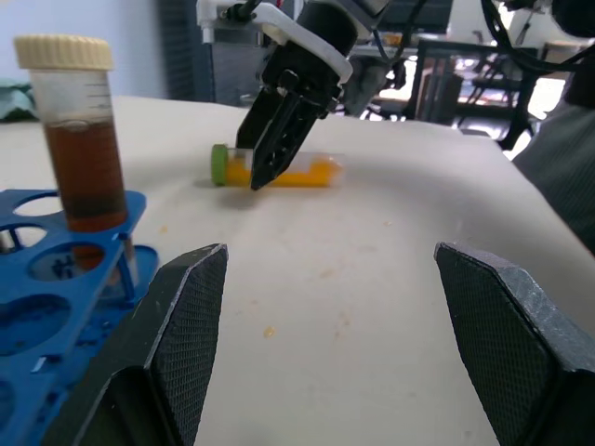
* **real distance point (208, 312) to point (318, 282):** 13.3 centimetres
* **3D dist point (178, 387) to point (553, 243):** 28.9 centimetres
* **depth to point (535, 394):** 6.1 centimetres
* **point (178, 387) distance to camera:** 6.5 centimetres
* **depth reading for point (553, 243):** 26.5 centimetres
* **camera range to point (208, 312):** 8.6 centimetres
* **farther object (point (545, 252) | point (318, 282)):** point (545, 252)
